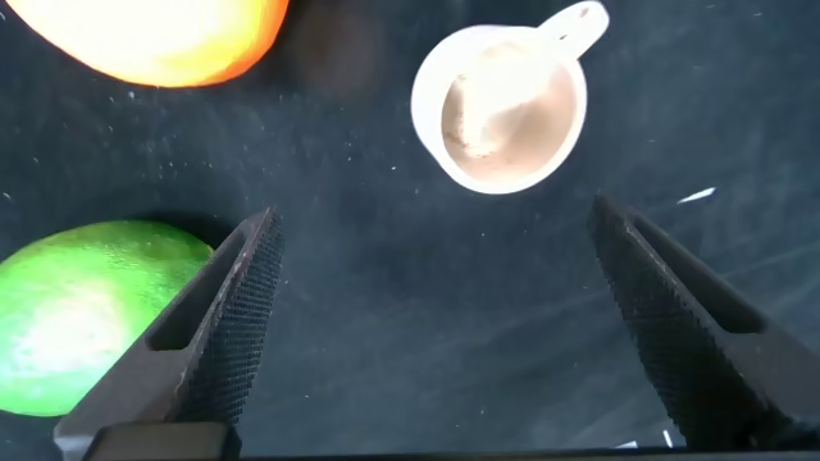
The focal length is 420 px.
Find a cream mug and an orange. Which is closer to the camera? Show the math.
Cream mug: pixel (500, 85), depth: about 15.2 cm
Orange: pixel (155, 42), depth: about 9.8 cm
Compare the depths: 9.8 < 15.2
Closer: orange
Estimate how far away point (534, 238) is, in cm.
20.4
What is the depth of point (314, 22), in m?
0.144
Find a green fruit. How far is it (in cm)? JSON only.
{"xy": [92, 281], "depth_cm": 12.3}
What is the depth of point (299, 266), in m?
0.185
